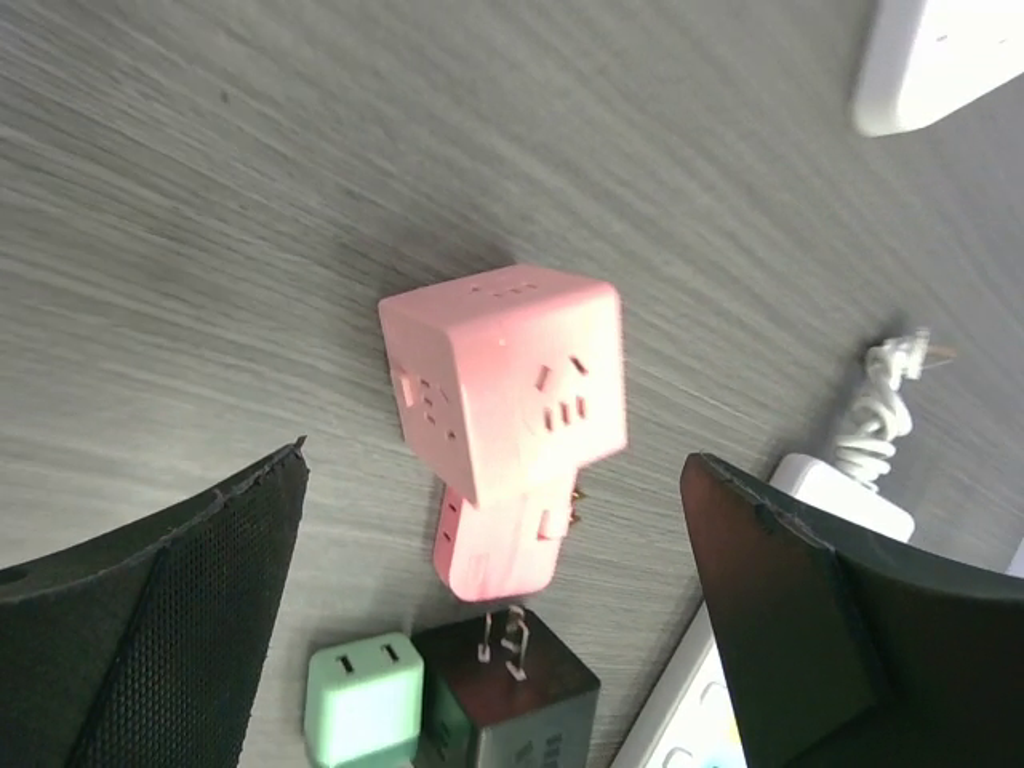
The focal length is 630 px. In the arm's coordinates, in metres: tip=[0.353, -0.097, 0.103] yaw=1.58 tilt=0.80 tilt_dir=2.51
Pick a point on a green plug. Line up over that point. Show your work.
Green plug: at (365, 696)
Where the gripper would land: (365, 380)
Offset right in the image ≈ -0.014 m
Offset up in the image ≈ -0.114 m
Image right, in the arm's axes = (cos(yaw), sin(yaw)) = (cos(1.58), sin(1.58)) = (-0.009, 1.000)
Image up, in the arm's axes = (-sin(yaw), cos(yaw)) = (-1.000, -0.009)
Move = offset right * image right + offset up * image up = -0.014 * (-0.009, 1.000) + (-0.114) * (-1.000, -0.009) = (0.114, -0.013) m
Goal = tip + move = (0.353, -0.097) + (0.114, -0.013) = (0.467, -0.110) m
Length of the move = sqrt(0.114^2 + (-0.013)^2) = 0.115 m
Lined up to begin with (within 0.02 m)? 0.115 >= 0.02, so no
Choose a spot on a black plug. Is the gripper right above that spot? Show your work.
Black plug: at (512, 704)
Where the gripper would land: (365, 380)
Offset right in the image ≈ 0.032 m
Offset up in the image ≈ -0.117 m
Image right, in the arm's axes = (cos(yaw), sin(yaw)) = (cos(1.58), sin(1.58)) = (-0.009, 1.000)
Image up, in the arm's axes = (-sin(yaw), cos(yaw)) = (-1.000, -0.009)
Move = offset right * image right + offset up * image up = 0.032 * (-0.009, 1.000) + (-0.117) * (-1.000, -0.009) = (0.117, 0.033) m
Goal = tip + move = (0.353, -0.097) + (0.117, 0.033) = (0.470, -0.064) m
Length of the move = sqrt(0.117^2 + 0.033^2) = 0.122 m
Lined up (within 0.02 m)? 0.122 >= 0.02, so no
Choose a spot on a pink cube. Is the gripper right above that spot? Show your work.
Pink cube: at (512, 376)
Where the gripper would land: (365, 380)
Offset right in the image ≈ 0.024 m
Offset up in the image ≈ 0.012 m
Image right, in the arm's axes = (cos(yaw), sin(yaw)) = (cos(1.58), sin(1.58)) = (-0.009, 1.000)
Image up, in the arm's axes = (-sin(yaw), cos(yaw)) = (-1.000, -0.009)
Move = offset right * image right + offset up * image up = 0.024 * (-0.009, 1.000) + 0.012 * (-1.000, -0.009) = (-0.012, 0.024) m
Goal = tip + move = (0.353, -0.097) + (-0.012, 0.024) = (0.341, -0.073) m
Length of the move = sqrt((-0.012)^2 + 0.024^2) = 0.027 m
Lined up (within 0.02 m)? 0.027 >= 0.02, so no
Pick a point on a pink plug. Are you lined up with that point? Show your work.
Pink plug: at (496, 544)
Where the gripper would land: (365, 380)
Offset right in the image ≈ 0.045 m
Offset up in the image ≈ -0.071 m
Image right, in the arm's axes = (cos(yaw), sin(yaw)) = (cos(1.58), sin(1.58)) = (-0.009, 1.000)
Image up, in the arm's axes = (-sin(yaw), cos(yaw)) = (-1.000, -0.009)
Move = offset right * image right + offset up * image up = 0.045 * (-0.009, 1.000) + (-0.071) * (-1.000, -0.009) = (0.071, 0.046) m
Goal = tip + move = (0.353, -0.097) + (0.071, 0.046) = (0.424, -0.051) m
Length of the move = sqrt(0.071^2 + 0.046^2) = 0.085 m
Lined up (within 0.02 m)? 0.085 >= 0.02, so no
